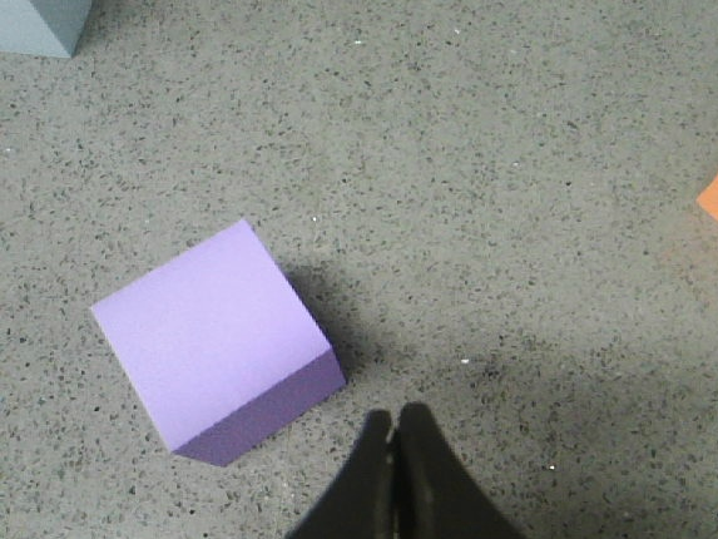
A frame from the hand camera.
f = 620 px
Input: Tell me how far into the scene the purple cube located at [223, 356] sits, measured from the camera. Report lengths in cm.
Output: 20.7 cm
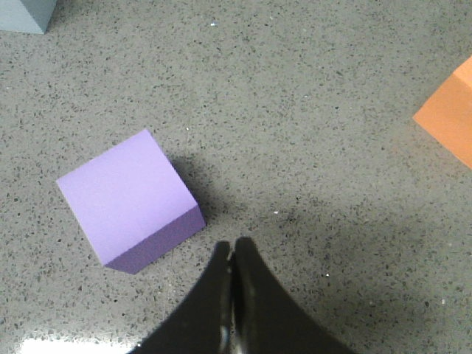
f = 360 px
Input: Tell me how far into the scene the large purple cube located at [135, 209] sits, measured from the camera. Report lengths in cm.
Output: 20.8 cm
